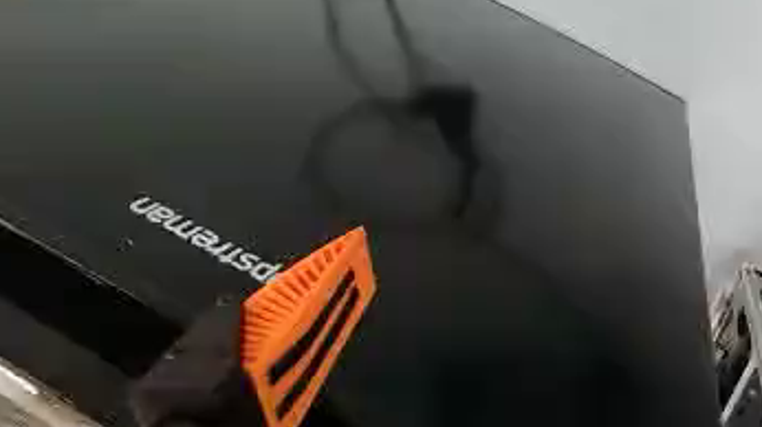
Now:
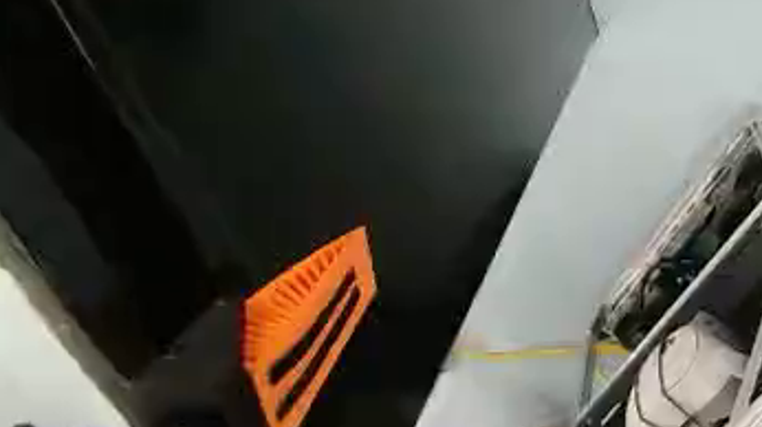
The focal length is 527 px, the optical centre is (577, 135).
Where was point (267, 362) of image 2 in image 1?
on the gripper
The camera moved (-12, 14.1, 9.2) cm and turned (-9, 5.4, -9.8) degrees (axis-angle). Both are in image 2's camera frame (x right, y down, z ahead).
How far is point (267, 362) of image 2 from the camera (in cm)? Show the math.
In image 1: it moves with the camera, so can't triangulate
Depth by eye ≈ 12.2 cm
